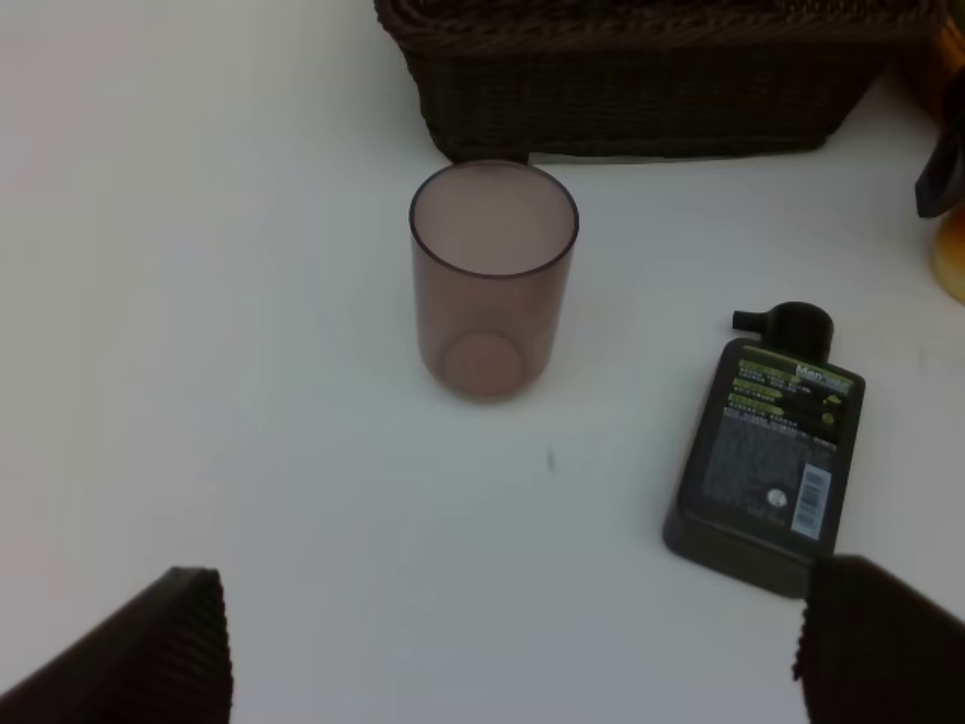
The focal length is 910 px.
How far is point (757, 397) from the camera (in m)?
0.404
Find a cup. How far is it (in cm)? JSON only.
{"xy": [493, 225], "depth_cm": 41.3}
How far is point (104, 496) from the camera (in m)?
0.400
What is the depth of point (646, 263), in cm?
49.3
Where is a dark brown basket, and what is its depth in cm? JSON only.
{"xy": [671, 79], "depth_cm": 47.6}
